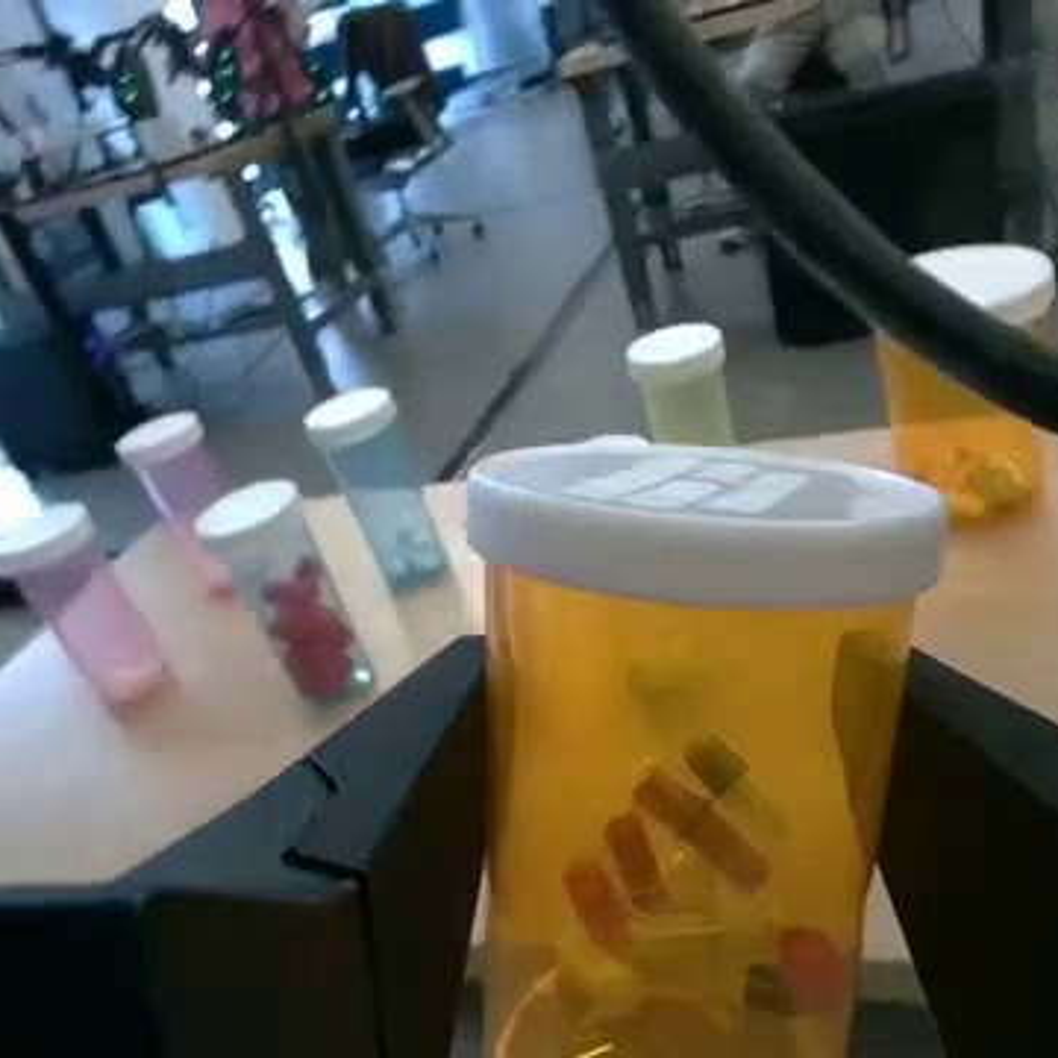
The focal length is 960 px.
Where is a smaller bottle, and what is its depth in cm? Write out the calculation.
Pixel: (677, 354)
Edges: (642, 391), (724, 382)
Span in pixels = √((724 - 642)² + (391 - 382)²) = 82 px
True span ≈ 2.2 cm
Distance from the camera = focal length · true span / span in pixels = 960 · 2.2 / 82 = 25.8 cm
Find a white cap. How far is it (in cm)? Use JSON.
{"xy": [703, 527], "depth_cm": 7.4}
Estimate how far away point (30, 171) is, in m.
3.352
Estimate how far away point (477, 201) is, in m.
4.220
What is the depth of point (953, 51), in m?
2.923
